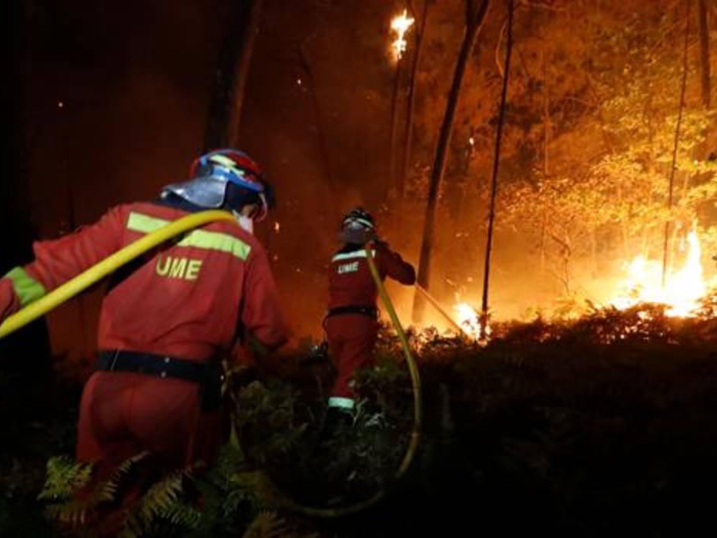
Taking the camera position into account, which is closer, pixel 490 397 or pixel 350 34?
pixel 490 397

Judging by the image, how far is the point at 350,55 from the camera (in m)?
24.8

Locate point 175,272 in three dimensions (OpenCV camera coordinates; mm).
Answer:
(-904, 17, 3051)

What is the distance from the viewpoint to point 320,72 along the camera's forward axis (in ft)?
83.5

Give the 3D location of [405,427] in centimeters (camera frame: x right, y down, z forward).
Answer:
(37, 125, 479)

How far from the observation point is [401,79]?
2535 centimetres

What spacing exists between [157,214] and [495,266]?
27.4 m

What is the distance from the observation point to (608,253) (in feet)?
84.1

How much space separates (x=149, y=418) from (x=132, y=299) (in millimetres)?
585

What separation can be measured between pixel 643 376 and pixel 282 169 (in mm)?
21039

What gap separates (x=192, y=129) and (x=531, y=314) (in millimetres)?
12929

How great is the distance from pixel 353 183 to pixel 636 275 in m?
13.4

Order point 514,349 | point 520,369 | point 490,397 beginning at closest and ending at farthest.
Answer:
point 490,397
point 520,369
point 514,349

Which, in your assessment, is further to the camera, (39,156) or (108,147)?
(108,147)

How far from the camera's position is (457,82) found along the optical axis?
1628 cm

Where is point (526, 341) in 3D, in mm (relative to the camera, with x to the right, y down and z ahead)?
(2950, 1265, 10554)

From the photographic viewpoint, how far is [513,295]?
2685cm

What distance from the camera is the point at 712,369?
6.14 m

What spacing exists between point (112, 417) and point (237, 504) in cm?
73

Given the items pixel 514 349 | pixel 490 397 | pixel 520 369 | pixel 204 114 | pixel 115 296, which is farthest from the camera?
pixel 204 114

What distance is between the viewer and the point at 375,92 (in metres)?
25.9

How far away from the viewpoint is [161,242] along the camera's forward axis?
9.70ft
